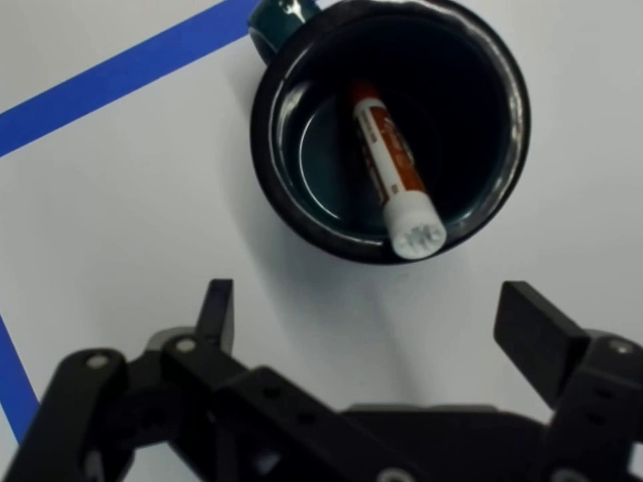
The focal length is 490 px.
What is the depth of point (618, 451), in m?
0.076
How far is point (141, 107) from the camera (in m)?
0.286
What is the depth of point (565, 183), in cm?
26.1
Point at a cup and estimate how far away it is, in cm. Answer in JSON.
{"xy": [414, 45], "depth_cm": 19.9}
